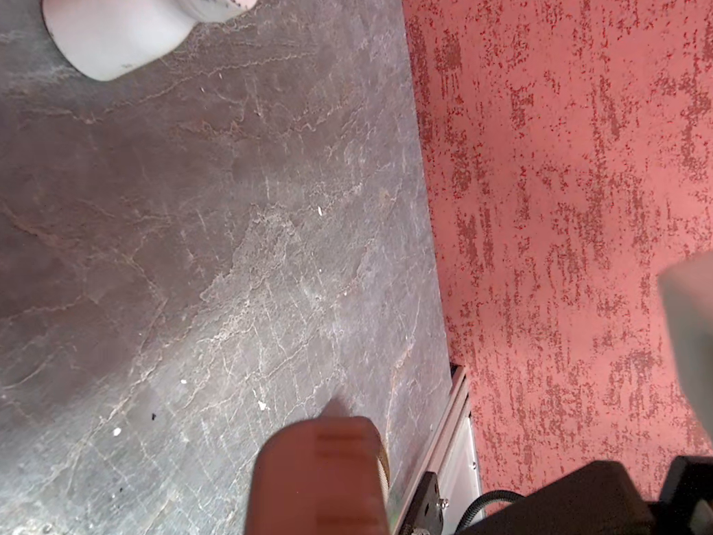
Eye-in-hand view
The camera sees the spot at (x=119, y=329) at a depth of 17.6 cm.
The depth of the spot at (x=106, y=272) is 17.3 cm.
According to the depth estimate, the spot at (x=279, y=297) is 28.0 cm from the camera.
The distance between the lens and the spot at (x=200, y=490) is 20.6 cm.
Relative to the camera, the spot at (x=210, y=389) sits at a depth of 21.9 cm.
